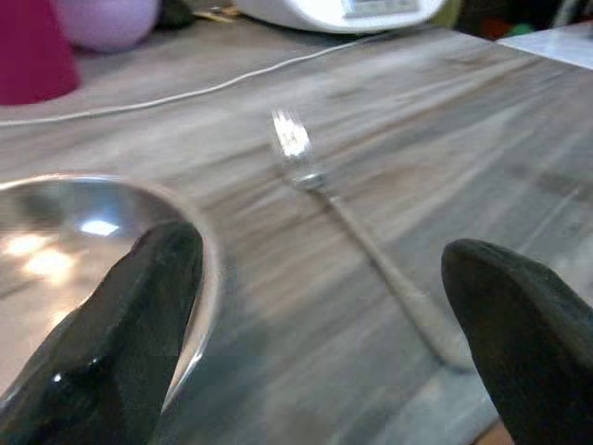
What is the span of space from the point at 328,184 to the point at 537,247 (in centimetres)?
12.4

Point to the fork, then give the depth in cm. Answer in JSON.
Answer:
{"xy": [362, 242], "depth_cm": 20.4}

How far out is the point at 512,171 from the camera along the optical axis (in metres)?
0.26

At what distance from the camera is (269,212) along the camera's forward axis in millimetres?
223

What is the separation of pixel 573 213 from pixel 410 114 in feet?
0.49

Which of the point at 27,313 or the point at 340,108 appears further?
the point at 340,108

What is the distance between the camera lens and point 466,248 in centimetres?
9.1

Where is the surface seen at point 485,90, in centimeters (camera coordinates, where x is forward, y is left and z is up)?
(36.9, -18.4, 13.2)

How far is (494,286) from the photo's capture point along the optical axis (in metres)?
0.08

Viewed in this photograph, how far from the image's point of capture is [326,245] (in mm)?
203

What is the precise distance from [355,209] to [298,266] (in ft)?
0.19

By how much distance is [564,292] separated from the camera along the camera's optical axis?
6.8 cm

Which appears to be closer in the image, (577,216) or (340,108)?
(577,216)

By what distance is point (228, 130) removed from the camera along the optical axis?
0.30 metres

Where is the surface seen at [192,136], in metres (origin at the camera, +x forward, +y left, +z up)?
(0.294, 0.084, 0.068)

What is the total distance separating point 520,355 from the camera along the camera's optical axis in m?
0.07

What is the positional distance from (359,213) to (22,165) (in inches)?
9.33

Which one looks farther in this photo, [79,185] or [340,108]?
[340,108]
